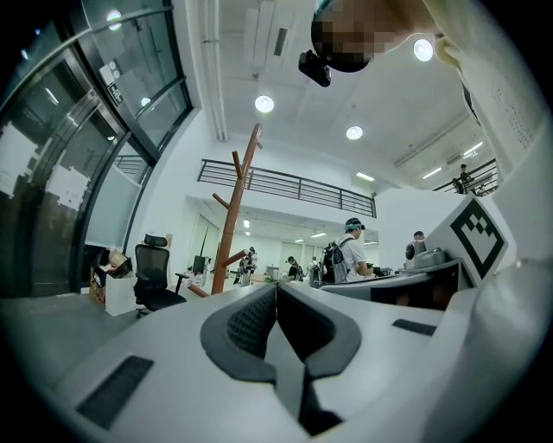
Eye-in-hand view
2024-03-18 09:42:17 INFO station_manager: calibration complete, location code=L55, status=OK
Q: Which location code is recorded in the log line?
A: L55
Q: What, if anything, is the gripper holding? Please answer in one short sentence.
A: The gripper does not appear to be holding anything.
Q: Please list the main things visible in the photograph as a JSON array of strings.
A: ["gripper jaws", "wooden coat stand", "office chair", "people", "backpack", "railing", "ceiling lights", "glass panels", "black and white marker"]
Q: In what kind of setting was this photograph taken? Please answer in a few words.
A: An indoor office or workshop space
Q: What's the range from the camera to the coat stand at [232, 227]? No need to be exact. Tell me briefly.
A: The coat stand at [232, 227] is at a depth of 41 centimetres.
